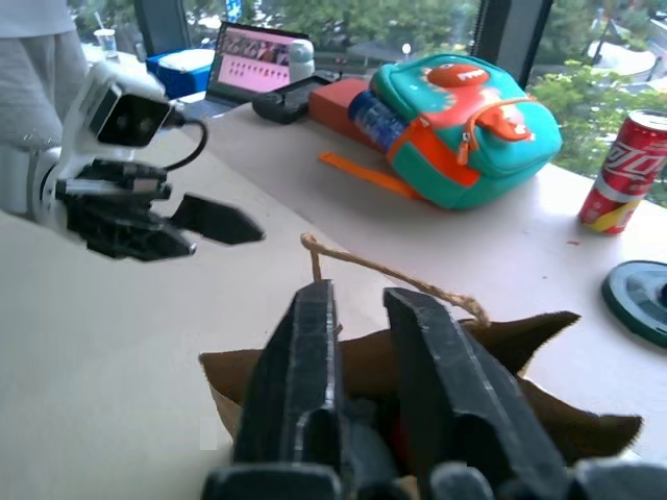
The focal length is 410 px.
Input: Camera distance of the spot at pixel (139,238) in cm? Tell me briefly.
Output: Close to 24.0 centimeters.
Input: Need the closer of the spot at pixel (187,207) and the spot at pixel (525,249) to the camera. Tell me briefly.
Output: That would be the spot at pixel (187,207).
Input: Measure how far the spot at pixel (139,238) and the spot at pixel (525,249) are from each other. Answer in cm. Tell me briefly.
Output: Just about 39.9 centimeters.
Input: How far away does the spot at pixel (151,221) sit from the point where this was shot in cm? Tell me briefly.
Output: Depth: 24.3 centimeters.
